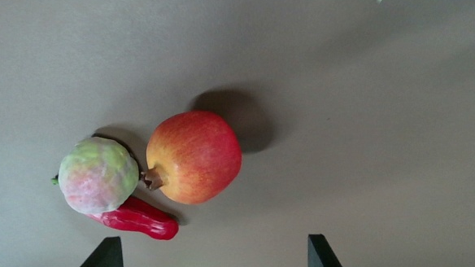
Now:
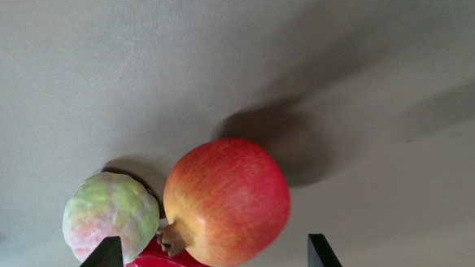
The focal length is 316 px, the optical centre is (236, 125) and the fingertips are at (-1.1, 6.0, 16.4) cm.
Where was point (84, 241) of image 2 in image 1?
[77, 188]
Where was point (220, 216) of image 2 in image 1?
[188, 161]
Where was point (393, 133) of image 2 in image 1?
[320, 113]
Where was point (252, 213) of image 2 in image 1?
[211, 161]
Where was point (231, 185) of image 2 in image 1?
[198, 140]
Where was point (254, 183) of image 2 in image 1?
[215, 140]
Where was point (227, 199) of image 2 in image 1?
[194, 150]
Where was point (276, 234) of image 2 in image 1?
[230, 180]
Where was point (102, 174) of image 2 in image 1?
[92, 138]
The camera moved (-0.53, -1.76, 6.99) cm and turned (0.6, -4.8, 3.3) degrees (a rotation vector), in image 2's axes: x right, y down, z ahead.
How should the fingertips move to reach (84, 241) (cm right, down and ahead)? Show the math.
Same point in image 1: (77, 188)
Lens distortion: small
With the camera's turn undone = (77, 188) rotated by (-0.6, 4.8, -3.3) degrees = (112, 197)
Parallax in y = 197 - 241 = -44 px
Pixels from centre = 197 - 125 = 72 px
Depth = (focal length * move down - pixels from centre * move ahead) / parallax = (316 * (-1.76) - 72 * 6.99) / (-44) = (-556.16 - 503.28) / (-44) = -1059.44 / (-44) = 24.1 cm
Right of the camera = (x - centre x) * depth / focal length = (84 - 236) * 24.1 / 316 = -11.6 cm
Down from the camera = (y - centre y) * depth / focal length = (241 - 125) * 24.1 / 316 = 8.8 cm
From the fingertips = (right, down, depth) - fingertips = (-11.6, 8.8, 24.1) - (-1.1, 6.0, 16.4) = (-10.5, 2.8, 7.7) cm
Between the fingers? no
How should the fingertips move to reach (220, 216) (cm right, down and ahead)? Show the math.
Same point in image 1: (188, 161)
Lens distortion: small
With the camera's turn undone = (188, 161) rotated by (-0.6, 4.8, -3.3) degrees = (217, 166)
Parallax in y = 166 - 216 = -50 px
Pixels from centre = 166 - 125 = 41 px
Depth = (focal length * move down - pixels from centre * move ahead) / parallax = (316 * (-1.76) - 41 * 6.99) / (-50) = (-556.16 - 286.59) / (-50) = -842.75 / (-50) = 16.9 cm
Right of the camera = (x - centre x) * depth / focal length = (220 - 236) * 16.9 / 316 = -0.9 cm
Down from the camera = (y - centre y) * depth / focal length = (216 - 125) * 16.9 / 316 = 4.9 cm
From the fingertips = (right, down, depth) - fingertips = (-0.9, 4.9, 16.9) - (-1.1, 6.0, 16.4) = (0.2, -1.1, 0.5) cm
Between the fingers? maybe
